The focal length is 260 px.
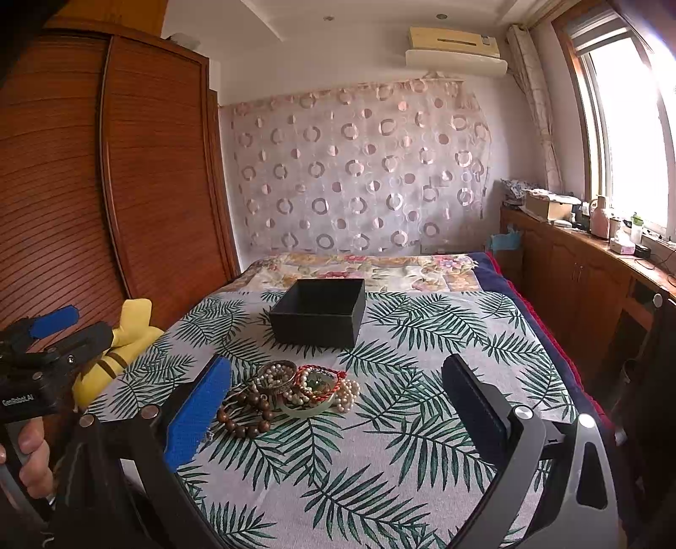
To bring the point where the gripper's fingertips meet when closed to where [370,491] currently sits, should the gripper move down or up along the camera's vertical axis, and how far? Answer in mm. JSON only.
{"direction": "down", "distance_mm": 145}

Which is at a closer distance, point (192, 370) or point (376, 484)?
point (376, 484)

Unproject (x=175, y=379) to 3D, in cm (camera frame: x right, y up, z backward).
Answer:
(-24.6, -14.4, -32.4)

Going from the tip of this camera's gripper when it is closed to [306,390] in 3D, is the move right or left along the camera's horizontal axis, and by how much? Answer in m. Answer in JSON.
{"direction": "left", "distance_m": 0.036}

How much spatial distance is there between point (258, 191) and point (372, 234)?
1.108 meters

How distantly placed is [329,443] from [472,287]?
42.19 inches

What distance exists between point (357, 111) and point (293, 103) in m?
0.561

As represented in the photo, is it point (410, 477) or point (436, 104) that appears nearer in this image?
point (410, 477)

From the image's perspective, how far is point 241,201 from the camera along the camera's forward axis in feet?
7.431

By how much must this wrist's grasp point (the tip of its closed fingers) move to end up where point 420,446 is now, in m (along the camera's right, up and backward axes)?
(0.081, -0.122, -0.080)

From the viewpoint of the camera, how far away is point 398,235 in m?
2.174

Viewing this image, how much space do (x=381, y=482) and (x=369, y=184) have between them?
6.989ft

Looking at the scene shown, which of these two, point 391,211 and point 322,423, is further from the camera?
point 391,211

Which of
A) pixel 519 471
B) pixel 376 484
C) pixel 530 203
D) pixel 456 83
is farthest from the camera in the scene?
pixel 456 83

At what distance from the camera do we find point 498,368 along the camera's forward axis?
28.0 centimetres

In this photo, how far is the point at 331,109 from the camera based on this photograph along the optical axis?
71.82 inches

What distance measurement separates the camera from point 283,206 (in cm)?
223.3

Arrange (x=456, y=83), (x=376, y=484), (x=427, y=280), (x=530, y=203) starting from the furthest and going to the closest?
(x=456, y=83) → (x=530, y=203) → (x=427, y=280) → (x=376, y=484)

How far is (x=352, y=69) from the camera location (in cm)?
165.3

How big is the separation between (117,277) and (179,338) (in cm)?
63.2

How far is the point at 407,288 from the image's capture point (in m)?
1.162

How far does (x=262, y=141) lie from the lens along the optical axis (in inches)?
79.15

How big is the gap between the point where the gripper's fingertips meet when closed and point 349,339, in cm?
23.4

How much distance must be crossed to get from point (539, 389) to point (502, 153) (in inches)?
89.12

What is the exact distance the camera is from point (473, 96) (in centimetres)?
154.0

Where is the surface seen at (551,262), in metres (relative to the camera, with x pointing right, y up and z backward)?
(1.332, 0.137, -1.203)

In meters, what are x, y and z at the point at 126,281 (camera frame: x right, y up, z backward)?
(-0.807, 0.012, -0.755)
